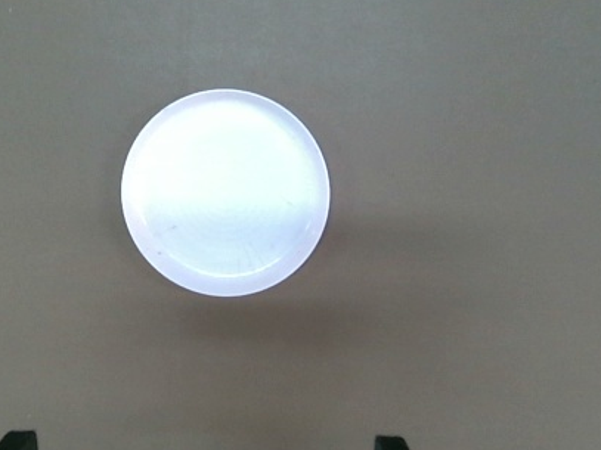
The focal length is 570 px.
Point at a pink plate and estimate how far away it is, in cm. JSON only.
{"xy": [226, 194], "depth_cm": 51.9}
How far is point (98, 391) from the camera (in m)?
0.569
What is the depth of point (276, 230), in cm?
52.3
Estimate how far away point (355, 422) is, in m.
0.566
